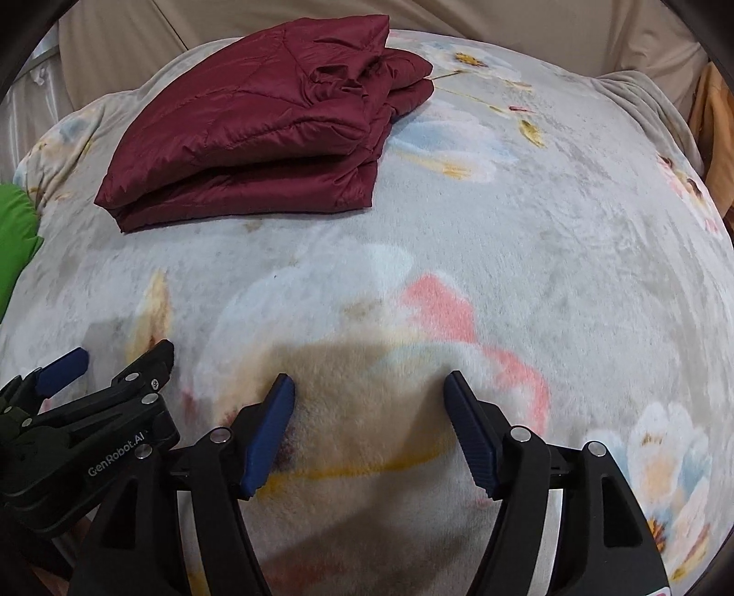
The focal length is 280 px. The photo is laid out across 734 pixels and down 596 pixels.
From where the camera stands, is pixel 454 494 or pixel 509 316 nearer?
pixel 454 494

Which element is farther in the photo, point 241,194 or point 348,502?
point 241,194

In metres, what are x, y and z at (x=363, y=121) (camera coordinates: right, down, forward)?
(-0.003, -0.114, 0.145)

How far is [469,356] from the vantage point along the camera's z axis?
0.131m

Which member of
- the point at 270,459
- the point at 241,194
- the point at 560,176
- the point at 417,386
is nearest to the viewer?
the point at 270,459

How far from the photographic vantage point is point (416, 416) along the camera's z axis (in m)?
0.120

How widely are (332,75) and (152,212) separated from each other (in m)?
0.175

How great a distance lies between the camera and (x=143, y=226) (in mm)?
189

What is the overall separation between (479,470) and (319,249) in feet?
0.461

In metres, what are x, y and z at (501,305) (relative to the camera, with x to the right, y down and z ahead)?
(0.073, -0.002, 0.143)

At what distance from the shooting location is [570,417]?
0.357 ft

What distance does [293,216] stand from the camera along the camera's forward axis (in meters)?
0.178

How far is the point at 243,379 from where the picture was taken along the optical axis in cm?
13.0

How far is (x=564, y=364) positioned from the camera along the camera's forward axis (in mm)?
123

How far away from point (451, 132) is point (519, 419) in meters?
0.254

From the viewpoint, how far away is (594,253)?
157 millimetres

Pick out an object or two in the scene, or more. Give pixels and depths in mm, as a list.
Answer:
- jacket (257, 137): 140 mm

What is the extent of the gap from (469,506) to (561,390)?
74 millimetres
